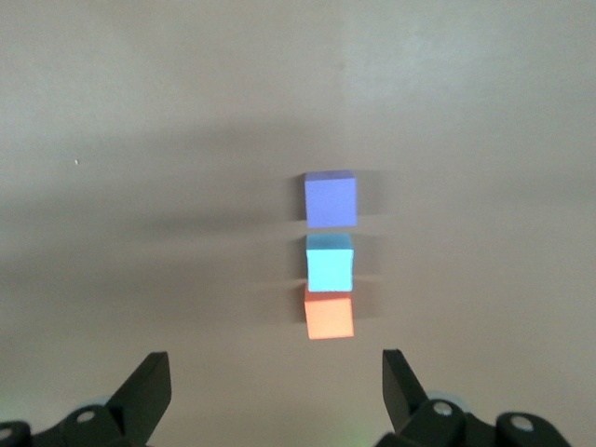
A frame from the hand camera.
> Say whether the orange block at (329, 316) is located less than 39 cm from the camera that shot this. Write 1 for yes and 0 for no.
0
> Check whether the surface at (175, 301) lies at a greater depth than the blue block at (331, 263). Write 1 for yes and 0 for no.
1
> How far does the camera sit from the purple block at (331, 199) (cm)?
43.8 cm
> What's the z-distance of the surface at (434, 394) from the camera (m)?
0.602 m
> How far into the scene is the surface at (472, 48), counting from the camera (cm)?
43.0 cm
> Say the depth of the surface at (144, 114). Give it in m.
0.475 m
